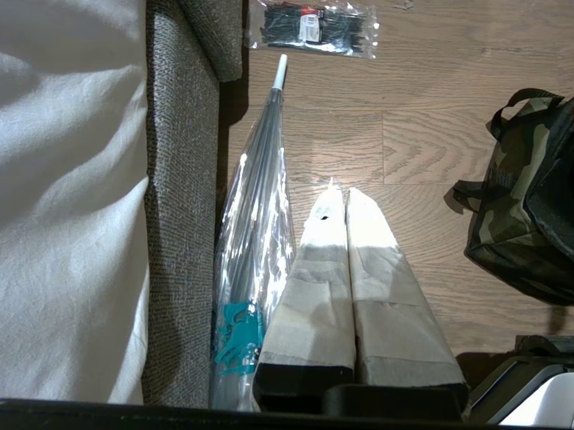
The scene depth at the bag at 513,162 is 54 cm.
The real-world distance between the bag at 513,162 and the surface at 110,40 is approximately 52 cm.
The surface at 110,40 sits 27 cm from the camera.
